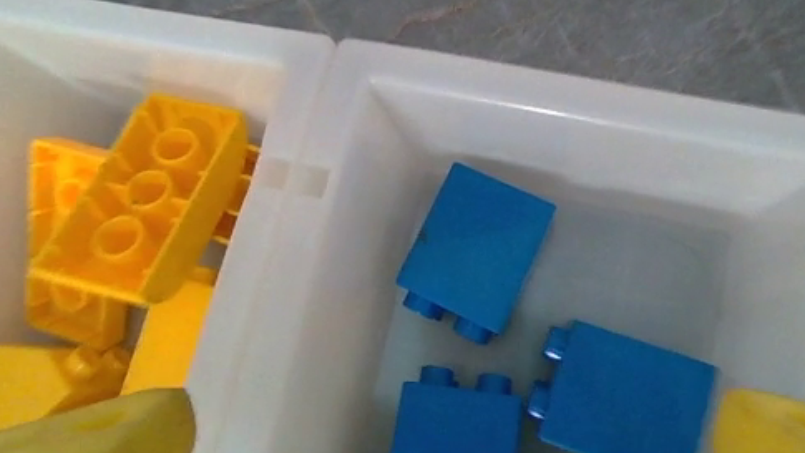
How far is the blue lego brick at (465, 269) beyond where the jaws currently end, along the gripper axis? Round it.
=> approximately 8cm
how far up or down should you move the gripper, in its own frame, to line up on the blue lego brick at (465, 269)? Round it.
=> 3cm down
